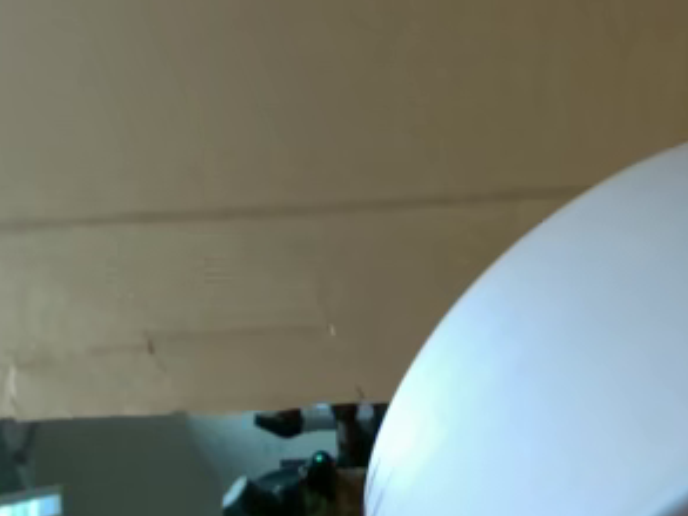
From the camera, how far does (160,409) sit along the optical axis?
51.0 centimetres

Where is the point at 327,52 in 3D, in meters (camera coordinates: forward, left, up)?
(0.403, 0.008, 0.108)

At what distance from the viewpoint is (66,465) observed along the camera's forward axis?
9.864ft

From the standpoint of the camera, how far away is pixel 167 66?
1.330 feet

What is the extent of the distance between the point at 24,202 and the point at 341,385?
0.734 feet

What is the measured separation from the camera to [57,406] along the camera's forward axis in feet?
1.663

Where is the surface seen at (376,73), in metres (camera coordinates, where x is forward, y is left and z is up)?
(0.409, -0.018, 0.098)

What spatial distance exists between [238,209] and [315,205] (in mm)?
45

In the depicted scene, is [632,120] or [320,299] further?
[320,299]

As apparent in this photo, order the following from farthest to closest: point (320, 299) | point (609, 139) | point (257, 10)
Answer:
1. point (320, 299)
2. point (609, 139)
3. point (257, 10)

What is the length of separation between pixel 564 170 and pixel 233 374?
244mm

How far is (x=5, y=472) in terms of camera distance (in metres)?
2.836

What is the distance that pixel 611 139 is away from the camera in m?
0.429

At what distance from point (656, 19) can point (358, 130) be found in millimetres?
169

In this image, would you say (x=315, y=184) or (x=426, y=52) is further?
(x=315, y=184)

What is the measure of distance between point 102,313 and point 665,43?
361 mm

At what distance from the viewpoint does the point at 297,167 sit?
1.423ft

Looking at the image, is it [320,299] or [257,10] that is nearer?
[257,10]

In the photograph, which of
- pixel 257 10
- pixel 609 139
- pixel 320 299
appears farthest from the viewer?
pixel 320 299

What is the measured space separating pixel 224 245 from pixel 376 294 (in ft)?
0.320

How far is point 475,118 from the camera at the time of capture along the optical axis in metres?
0.421

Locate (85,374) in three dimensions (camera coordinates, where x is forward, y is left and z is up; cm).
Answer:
(49.5, 16.5, -7.5)

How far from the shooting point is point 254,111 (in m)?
0.418
